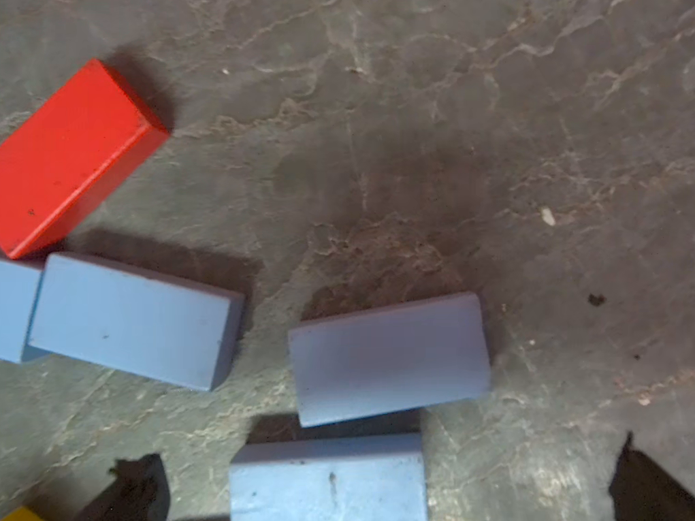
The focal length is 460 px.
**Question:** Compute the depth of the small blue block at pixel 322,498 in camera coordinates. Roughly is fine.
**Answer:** Approx. 14 cm.

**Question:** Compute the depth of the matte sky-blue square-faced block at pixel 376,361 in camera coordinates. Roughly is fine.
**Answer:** Approx. 14 cm.

